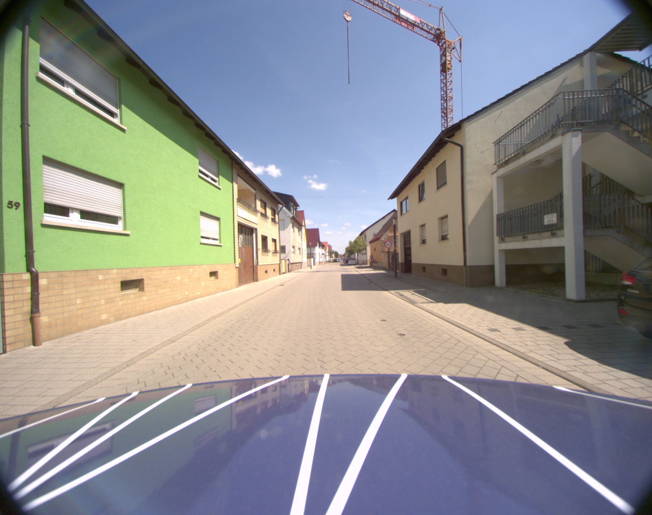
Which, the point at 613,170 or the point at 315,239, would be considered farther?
the point at 315,239

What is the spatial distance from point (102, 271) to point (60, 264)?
0.87 m

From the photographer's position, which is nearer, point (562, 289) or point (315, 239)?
point (562, 289)

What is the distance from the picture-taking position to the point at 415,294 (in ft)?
30.7

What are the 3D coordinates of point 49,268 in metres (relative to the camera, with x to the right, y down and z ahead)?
(-5.64, 0.17, 4.64)

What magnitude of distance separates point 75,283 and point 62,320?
0.78 meters

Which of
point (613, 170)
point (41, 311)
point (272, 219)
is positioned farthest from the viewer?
point (272, 219)

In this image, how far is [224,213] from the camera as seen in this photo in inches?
473

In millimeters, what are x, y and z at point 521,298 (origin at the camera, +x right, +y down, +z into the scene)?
(6300, 1244, 7446)

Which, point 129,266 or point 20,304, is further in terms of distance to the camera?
point 129,266

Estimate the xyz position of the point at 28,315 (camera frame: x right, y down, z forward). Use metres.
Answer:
(-5.47, 1.01, 4.19)

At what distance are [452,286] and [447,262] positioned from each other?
1529 mm

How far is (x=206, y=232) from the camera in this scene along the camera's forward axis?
1050 cm

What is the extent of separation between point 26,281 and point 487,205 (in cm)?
1383

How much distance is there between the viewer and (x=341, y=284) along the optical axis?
14001 mm

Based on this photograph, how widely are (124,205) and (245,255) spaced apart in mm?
9138

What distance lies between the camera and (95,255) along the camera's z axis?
18.2 ft

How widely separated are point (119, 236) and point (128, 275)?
3.54 feet

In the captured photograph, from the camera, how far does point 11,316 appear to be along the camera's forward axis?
4.03m

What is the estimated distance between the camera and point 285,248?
28.9m

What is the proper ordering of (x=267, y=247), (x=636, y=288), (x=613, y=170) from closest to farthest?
(x=636, y=288), (x=613, y=170), (x=267, y=247)

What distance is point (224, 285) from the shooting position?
460 inches

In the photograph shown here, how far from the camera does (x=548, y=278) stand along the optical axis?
31.7ft
